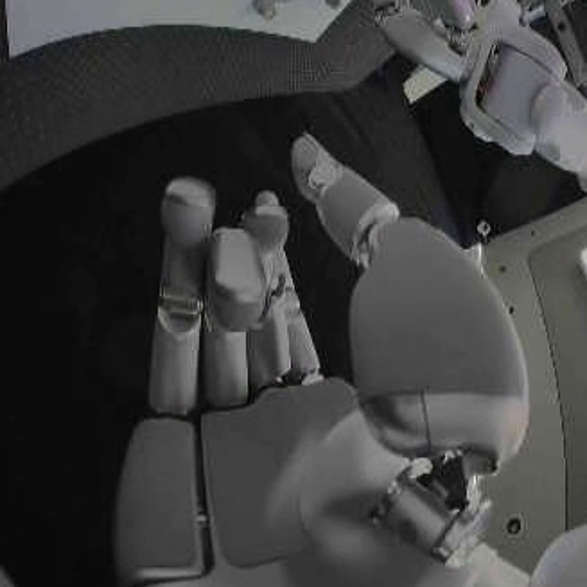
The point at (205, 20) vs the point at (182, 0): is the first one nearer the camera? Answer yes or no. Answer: no
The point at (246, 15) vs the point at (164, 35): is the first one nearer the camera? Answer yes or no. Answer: no
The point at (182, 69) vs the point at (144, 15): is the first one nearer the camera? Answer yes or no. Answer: no
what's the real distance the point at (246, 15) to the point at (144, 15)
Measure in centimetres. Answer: 11.7 centimeters
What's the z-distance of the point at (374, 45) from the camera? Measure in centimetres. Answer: 42.6 centimeters
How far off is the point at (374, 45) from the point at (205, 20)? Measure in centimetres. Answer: 46.8 centimeters
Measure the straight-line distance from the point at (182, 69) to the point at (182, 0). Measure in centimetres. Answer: 8.7 centimeters
